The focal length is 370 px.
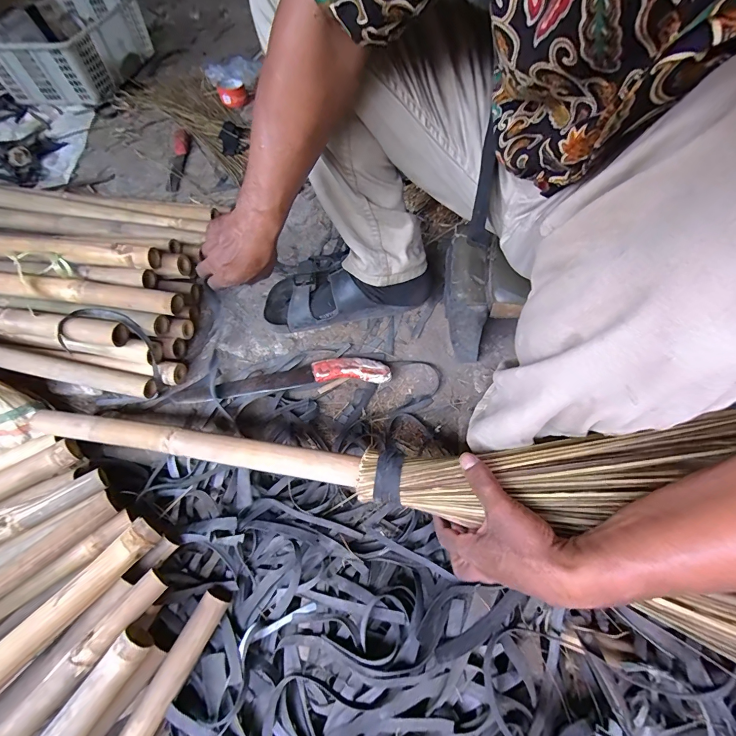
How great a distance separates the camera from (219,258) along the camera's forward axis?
0.47m

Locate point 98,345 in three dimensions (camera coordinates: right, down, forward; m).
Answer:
(-0.402, -0.034, 0.546)

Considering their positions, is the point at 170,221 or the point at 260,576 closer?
the point at 260,576

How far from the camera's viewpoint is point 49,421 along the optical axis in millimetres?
520

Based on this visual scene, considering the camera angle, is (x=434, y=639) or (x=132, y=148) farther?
(x=132, y=148)

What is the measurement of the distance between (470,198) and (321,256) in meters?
0.36

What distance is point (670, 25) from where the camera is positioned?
15.3 cm

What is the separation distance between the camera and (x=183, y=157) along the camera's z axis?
95.2 cm

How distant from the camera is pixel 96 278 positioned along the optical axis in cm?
58.2

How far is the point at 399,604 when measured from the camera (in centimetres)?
45.1

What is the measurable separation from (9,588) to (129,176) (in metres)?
0.90

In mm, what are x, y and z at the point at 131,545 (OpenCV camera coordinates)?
(-290, 218, 449)

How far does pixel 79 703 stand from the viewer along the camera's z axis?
39.5 centimetres

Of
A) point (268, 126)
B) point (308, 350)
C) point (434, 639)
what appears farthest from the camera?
point (308, 350)

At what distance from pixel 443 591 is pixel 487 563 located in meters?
0.15

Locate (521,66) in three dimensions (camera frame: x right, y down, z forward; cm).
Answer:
(9.5, -18.8, 22.8)

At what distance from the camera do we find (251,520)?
518mm

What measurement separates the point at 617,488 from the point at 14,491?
74.8 cm

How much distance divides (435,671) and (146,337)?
1.932 ft

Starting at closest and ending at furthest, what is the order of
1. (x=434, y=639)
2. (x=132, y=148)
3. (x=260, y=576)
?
(x=434, y=639) → (x=260, y=576) → (x=132, y=148)

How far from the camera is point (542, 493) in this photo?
1.158 ft

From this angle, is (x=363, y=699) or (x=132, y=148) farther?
(x=132, y=148)

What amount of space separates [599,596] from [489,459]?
14.6 centimetres
